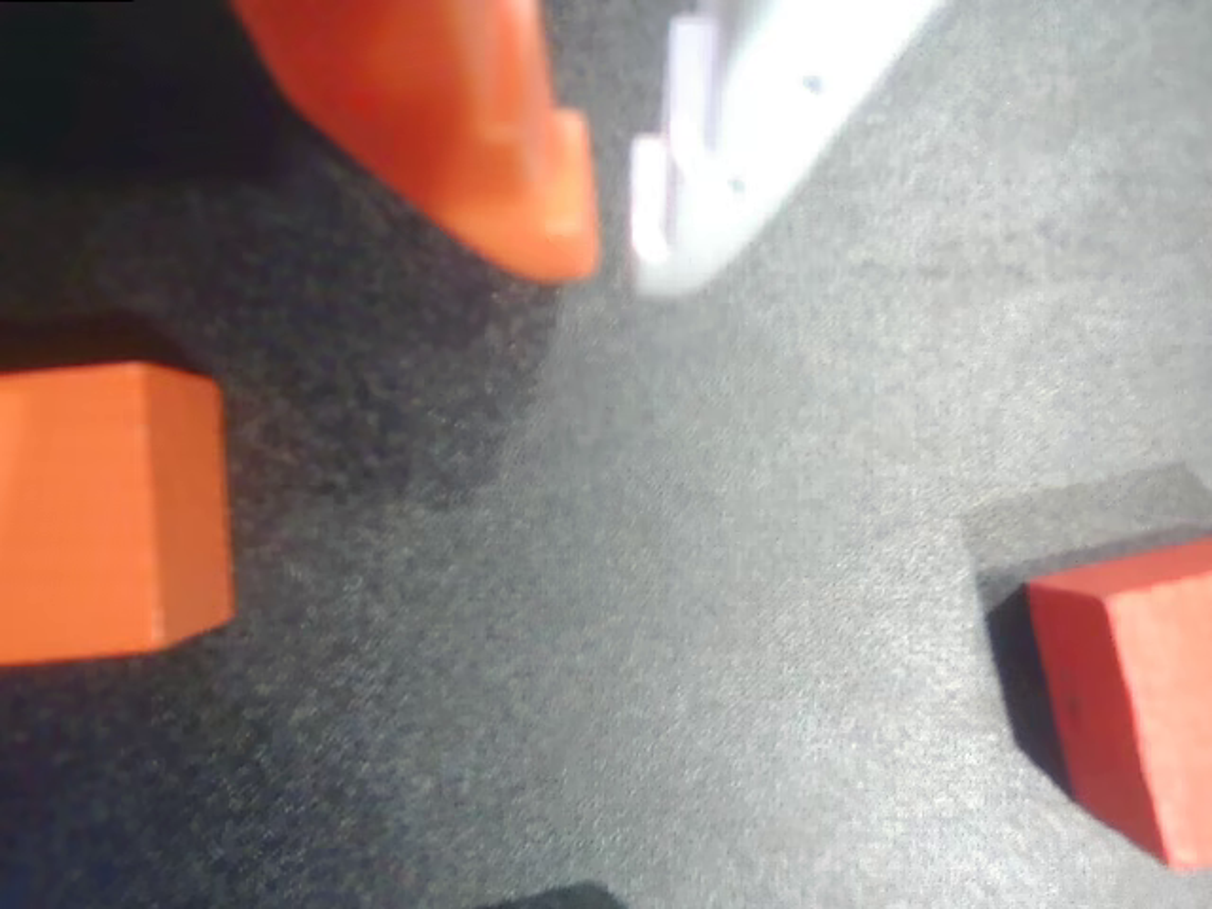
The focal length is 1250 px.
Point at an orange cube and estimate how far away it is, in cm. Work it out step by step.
Position in the image: (105, 512)
Endpoints: (101, 363), (119, 656)
Size in pixels = sqrt((119 - 101)^2 + (656 - 363)^2) = 294 px
True size: about 3.0 cm
Depth = focal length * true size / size in pixels = 1250 * 3.0 / 294 = 12.8 cm
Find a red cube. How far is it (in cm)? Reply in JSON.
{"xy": [1137, 682], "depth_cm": 12.6}
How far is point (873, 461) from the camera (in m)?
0.16
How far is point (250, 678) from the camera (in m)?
0.15
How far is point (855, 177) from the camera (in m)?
0.16
